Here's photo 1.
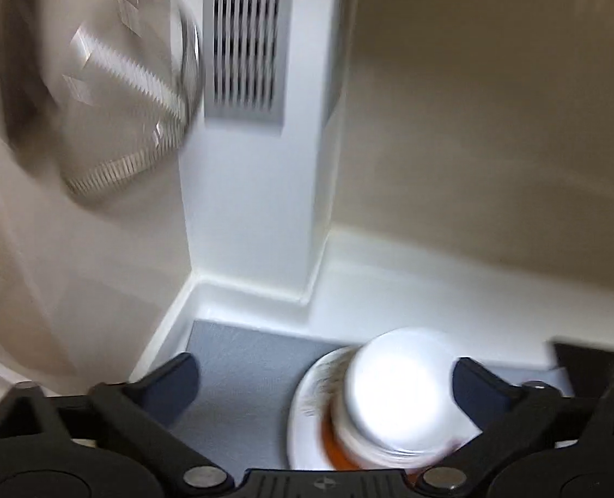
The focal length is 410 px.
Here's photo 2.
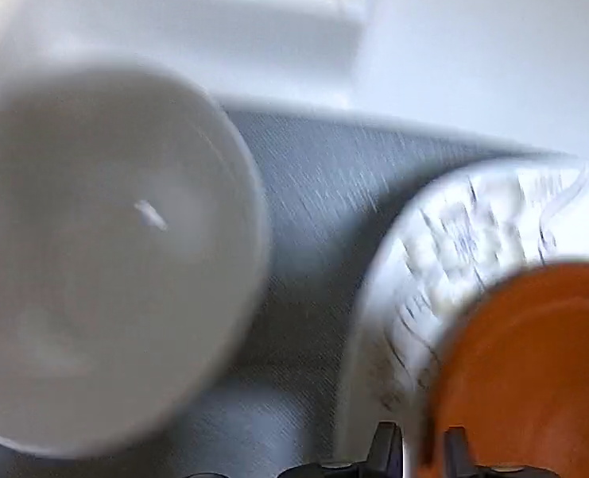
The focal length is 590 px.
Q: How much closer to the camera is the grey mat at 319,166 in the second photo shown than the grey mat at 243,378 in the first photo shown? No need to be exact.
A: 0.22 m
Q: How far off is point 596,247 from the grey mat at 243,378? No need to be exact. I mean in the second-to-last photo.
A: 0.55 m
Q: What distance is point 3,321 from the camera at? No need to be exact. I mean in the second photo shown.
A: 0.17 m
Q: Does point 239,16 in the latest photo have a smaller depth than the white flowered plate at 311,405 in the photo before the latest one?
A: Yes
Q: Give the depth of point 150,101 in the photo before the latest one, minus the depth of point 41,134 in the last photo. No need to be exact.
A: 0.06 m
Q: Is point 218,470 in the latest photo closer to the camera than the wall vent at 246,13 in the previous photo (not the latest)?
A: Yes
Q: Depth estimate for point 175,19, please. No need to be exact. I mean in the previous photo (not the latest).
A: 0.26 m
